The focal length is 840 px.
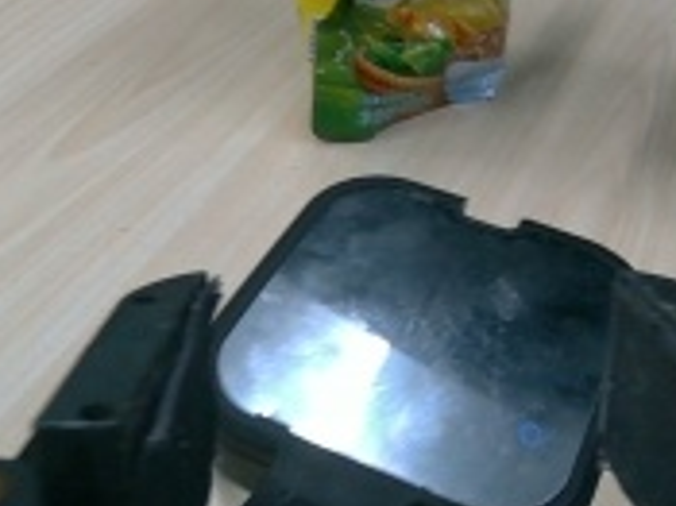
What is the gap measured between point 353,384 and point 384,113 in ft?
0.66

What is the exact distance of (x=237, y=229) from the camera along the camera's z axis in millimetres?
300

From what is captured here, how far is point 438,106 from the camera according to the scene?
0.35 meters

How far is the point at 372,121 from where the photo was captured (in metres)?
0.33

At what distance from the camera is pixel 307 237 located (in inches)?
7.09

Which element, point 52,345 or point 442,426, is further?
point 52,345

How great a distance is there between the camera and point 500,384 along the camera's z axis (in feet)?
0.50

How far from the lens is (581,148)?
0.34 m

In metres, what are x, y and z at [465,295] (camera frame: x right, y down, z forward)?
(0.026, 0.009, 0.170)

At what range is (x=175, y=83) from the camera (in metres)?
0.36

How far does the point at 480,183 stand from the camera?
321mm

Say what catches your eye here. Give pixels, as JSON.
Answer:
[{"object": "clear container", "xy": [407, 392]}]

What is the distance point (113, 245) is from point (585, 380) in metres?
0.19

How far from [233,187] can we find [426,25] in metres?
0.09

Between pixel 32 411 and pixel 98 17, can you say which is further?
pixel 98 17

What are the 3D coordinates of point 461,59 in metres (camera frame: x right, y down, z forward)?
(0.049, -0.076, 0.332)

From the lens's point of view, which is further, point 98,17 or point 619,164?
point 98,17

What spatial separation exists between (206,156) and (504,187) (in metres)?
0.12
